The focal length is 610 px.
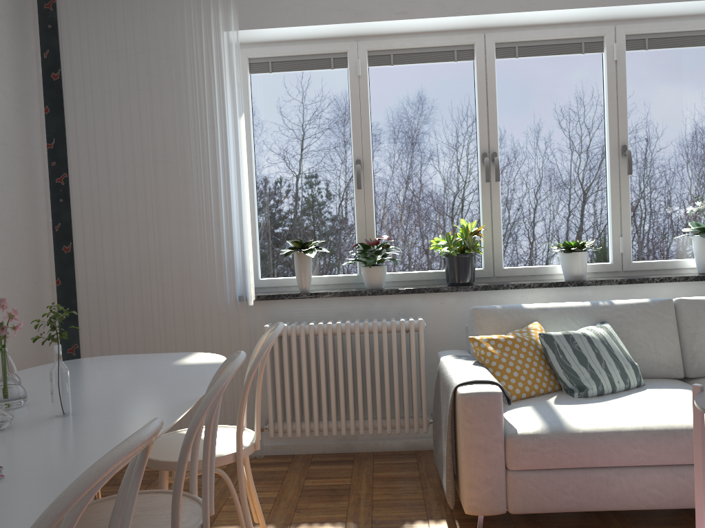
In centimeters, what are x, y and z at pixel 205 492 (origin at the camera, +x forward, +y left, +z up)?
(147, 35, -53)

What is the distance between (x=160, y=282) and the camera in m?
3.49

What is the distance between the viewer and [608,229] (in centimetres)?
366

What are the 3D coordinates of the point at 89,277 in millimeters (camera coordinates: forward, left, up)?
(3481, 1502, -16)

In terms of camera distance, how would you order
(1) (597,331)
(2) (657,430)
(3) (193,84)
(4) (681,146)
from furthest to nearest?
(4) (681,146) > (3) (193,84) > (1) (597,331) > (2) (657,430)

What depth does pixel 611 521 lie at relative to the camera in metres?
2.51

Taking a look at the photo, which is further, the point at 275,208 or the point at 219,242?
the point at 275,208

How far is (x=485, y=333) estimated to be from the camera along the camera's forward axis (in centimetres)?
311

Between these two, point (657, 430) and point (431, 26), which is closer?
point (657, 430)

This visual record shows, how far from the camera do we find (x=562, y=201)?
3.68m

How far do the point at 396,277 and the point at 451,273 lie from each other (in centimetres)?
37

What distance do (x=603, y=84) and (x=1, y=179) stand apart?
3.40 meters

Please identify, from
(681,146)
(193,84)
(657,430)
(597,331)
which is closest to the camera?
(657,430)

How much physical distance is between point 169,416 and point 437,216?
2506 mm

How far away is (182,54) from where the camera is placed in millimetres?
3418

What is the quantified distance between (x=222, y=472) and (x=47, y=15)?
2.94 meters

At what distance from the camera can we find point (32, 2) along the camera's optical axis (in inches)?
138

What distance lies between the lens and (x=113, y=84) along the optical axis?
3.43 m

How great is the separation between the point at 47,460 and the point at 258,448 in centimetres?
97

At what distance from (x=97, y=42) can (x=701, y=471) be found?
11.6 ft

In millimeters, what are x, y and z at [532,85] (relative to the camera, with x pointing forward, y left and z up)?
(3659, -1079, 1135)

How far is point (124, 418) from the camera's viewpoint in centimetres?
153

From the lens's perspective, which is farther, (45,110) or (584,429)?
(45,110)
